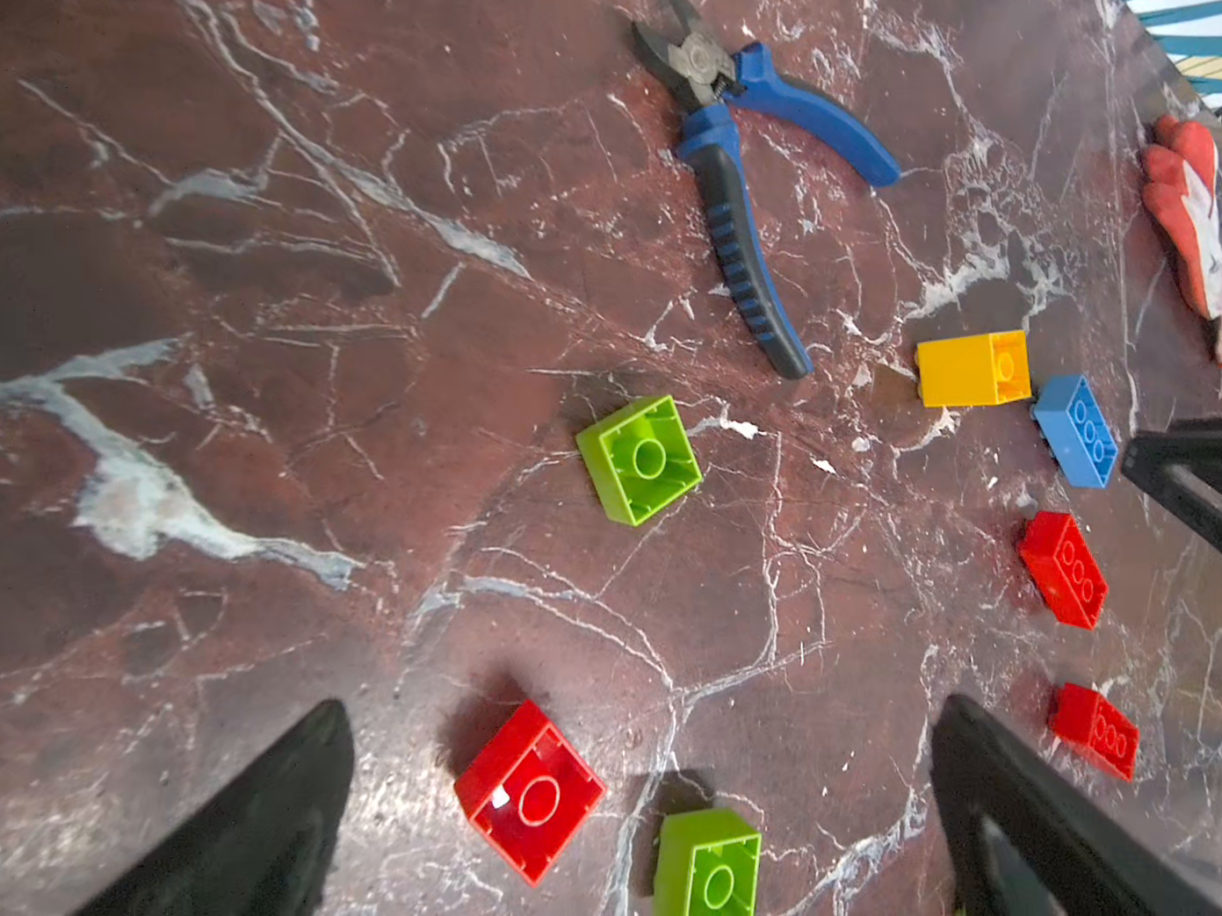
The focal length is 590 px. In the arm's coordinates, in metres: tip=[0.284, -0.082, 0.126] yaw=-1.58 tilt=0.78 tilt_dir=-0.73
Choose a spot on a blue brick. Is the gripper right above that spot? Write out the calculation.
Blue brick: at (1068, 413)
Where the gripper would land: (449, 584)
Gap right in the image ~ 0.357 m
Gap up in the image ~ 0.057 m
Image right, in the arm's axes = (cos(yaw), sin(yaw)) = (cos(-1.58), sin(-1.58)) = (-0.009, -1.000)
Image up, in the arm's axes = (-sin(yaw), cos(yaw)) = (1.000, -0.009)
Move = gap right * image right + gap up * image up = 0.357 * (-0.009, -1.000) + 0.057 * (1.000, -0.009) = (0.054, -0.358) m
Target = tip + move = (0.284, -0.082) + (0.054, -0.358) = (0.338, -0.440) m
Distance to move = sqrt(0.054**2 + (-0.358)**2) = 0.362 m
Lined up (within 0.02 m)? 0.362 >= 0.02, so no
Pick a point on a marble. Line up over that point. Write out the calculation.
Marble: at (254, 244)
Where the gripper would land: (449, 584)
Gap right in the image ~ -0.056 m
Gap up in the image ~ 0.093 m
Image right, in the arm's axes = (cos(yaw), sin(yaw)) = (cos(-1.58), sin(-1.58)) = (-0.009, -1.000)
Image up, in the arm's axes = (-sin(yaw), cos(yaw)) = (1.000, -0.009)
Move = gap right * image right + gap up * image up = -0.056 * (-0.009, -1.000) + 0.093 * (1.000, -0.009) = (0.094, 0.055) m
Target = tip + move = (0.284, -0.082) + (0.094, 0.055) = (0.378, -0.027) m
Distance to move = sqrt(0.094**2 + 0.055**2) = 0.109 m
Lined up already (within 0.02 m)? 0.109 >= 0.02, so no
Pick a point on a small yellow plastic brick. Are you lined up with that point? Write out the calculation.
Small yellow plastic brick: at (974, 372)
Where the gripper would land: (449, 584)
Gap right in the image ~ 0.244 m
Gap up in the image ~ 0.073 m
Image right, in the arm's axes = (cos(yaw), sin(yaw)) = (cos(-1.58), sin(-1.58)) = (-0.009, -1.000)
Image up, in the arm's axes = (-sin(yaw), cos(yaw)) = (1.000, -0.009)
Move = gap right * image right + gap up * image up = 0.244 * (-0.009, -1.000) + 0.073 * (1.000, -0.009) = (0.071, -0.245) m
Target = tip + move = (0.284, -0.082) + (0.071, -0.245) = (0.355, -0.327) m
Distance to move = sqrt(0.071**2 + (-0.245)**2) = 0.255 m
Lined up (within 0.02 m)? 0.255 >= 0.02, so no
